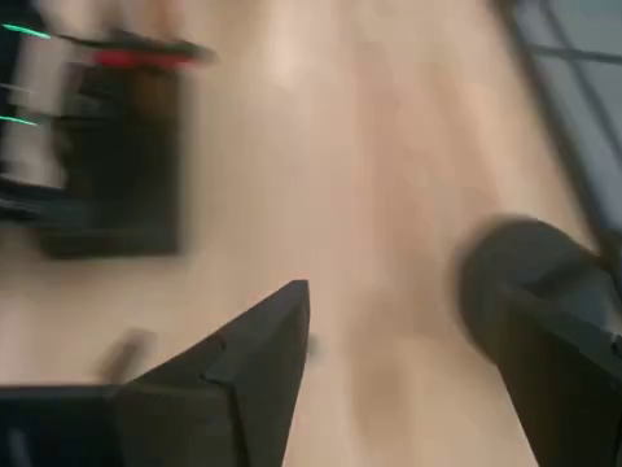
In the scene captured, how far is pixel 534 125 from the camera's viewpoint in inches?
20.34

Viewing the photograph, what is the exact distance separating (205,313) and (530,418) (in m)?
0.300

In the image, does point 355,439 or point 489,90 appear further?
point 489,90

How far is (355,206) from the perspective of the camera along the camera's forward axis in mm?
419

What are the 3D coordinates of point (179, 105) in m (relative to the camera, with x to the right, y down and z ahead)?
(-0.129, -0.127, 0.430)

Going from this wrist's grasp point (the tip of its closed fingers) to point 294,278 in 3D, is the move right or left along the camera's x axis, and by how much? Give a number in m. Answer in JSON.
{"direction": "left", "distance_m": 0.034}

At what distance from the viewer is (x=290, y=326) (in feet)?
0.298

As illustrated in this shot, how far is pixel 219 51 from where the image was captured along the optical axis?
1.594ft

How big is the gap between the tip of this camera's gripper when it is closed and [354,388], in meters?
0.256

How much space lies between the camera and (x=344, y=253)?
393mm

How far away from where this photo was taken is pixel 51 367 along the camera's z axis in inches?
12.44

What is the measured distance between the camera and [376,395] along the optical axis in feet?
1.115

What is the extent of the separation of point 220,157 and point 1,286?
203 mm

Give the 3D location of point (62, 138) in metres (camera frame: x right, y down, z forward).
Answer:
(-0.192, -0.074, 0.345)

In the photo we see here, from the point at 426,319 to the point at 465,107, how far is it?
0.938 feet

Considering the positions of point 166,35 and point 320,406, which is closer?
point 320,406

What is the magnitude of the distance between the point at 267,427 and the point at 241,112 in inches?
16.15

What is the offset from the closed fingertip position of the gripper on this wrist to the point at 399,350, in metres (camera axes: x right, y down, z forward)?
(0.057, 0.084, 0.251)

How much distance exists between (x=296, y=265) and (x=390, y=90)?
25.9 centimetres

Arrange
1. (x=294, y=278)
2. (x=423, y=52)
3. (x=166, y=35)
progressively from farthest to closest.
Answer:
(x=423, y=52)
(x=166, y=35)
(x=294, y=278)

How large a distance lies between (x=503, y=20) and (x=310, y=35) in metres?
0.317

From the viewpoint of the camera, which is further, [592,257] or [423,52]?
[423,52]

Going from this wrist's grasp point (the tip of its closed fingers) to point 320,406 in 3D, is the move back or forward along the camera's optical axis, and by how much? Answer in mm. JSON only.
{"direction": "forward", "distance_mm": 222}

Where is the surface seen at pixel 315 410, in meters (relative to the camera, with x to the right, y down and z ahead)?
(0.004, 0.138, 0.328)

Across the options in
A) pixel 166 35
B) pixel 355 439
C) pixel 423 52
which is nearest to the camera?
pixel 355 439

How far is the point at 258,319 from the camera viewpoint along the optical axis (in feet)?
0.266

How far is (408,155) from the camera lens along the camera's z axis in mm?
460
